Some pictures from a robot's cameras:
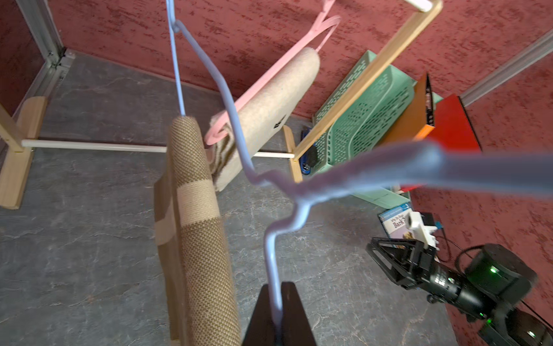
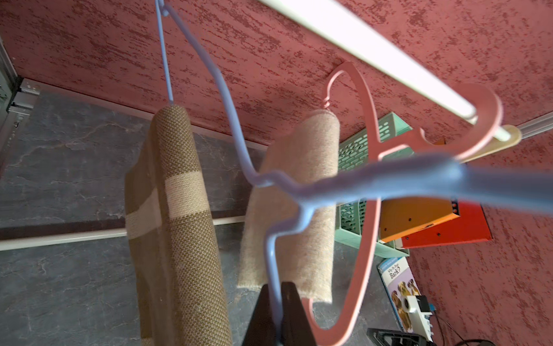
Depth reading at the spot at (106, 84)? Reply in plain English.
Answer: Depth: 43.9 cm.
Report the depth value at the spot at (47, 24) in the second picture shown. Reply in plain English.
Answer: 33.0 cm or so.
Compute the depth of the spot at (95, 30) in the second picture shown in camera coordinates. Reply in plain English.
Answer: I'd estimate 34.1 cm.
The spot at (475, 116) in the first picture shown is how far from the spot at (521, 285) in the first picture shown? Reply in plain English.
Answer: The distance is about 62.6 cm.
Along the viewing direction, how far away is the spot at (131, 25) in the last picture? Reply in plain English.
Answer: Estimated at 33.9 cm.
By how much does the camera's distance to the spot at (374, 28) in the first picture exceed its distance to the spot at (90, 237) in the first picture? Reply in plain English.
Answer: by 14.2 cm
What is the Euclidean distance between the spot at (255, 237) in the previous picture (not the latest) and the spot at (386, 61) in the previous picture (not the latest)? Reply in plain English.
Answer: They're about 44.0 cm apart.
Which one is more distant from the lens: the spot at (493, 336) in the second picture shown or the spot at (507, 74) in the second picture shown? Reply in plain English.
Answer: Looks like the spot at (493, 336) in the second picture shown.
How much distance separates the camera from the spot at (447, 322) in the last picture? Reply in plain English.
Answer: That's 77.7 cm.
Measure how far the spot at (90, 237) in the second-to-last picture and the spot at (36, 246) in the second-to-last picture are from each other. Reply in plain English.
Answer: Roughly 7.0 cm.
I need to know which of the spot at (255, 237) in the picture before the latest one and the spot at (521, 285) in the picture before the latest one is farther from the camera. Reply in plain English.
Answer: Looks like the spot at (255, 237) in the picture before the latest one.
